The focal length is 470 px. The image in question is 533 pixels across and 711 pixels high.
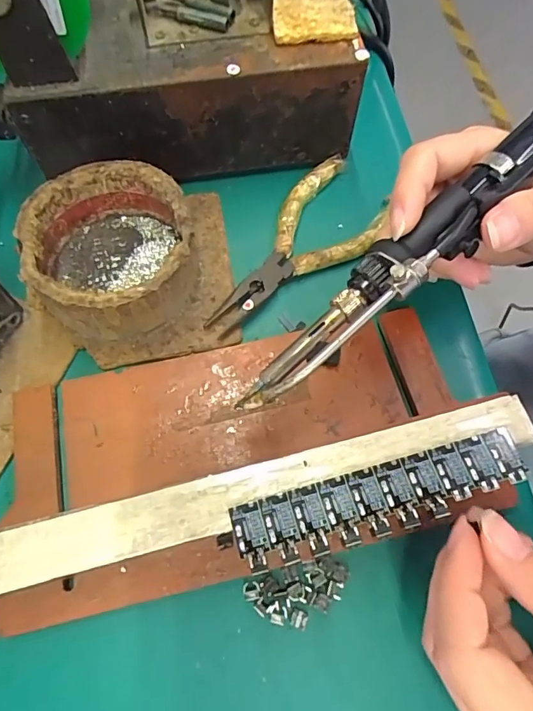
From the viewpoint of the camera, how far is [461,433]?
0.186m

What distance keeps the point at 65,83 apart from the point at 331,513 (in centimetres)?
22.4

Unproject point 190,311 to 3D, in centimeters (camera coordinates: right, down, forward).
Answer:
(-4.1, -2.4, 24.5)

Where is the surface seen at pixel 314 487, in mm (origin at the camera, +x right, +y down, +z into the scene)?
(17, 47, 176)

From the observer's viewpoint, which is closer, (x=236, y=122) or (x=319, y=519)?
(x=319, y=519)

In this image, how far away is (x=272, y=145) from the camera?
26.6cm

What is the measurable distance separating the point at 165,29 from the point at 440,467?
240 millimetres

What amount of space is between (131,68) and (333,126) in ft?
0.363

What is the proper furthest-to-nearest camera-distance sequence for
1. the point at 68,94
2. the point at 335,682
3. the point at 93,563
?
1. the point at 68,94
2. the point at 335,682
3. the point at 93,563

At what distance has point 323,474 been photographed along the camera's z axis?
17.9cm

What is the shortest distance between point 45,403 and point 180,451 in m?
0.069

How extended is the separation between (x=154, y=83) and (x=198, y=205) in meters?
0.071

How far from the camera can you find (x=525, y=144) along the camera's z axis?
0.196m

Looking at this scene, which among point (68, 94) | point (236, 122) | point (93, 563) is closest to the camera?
point (93, 563)

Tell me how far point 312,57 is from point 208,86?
0.052 m

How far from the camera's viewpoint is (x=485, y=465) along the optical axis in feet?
0.594

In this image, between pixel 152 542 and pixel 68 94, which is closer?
pixel 152 542

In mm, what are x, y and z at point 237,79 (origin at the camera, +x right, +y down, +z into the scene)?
(-15, -135, 222)

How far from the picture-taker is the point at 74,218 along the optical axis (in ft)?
0.829

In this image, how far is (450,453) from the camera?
0.182 m

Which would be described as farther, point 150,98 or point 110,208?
point 110,208

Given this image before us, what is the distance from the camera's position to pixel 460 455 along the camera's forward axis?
182 mm

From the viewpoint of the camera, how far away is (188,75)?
0.220m
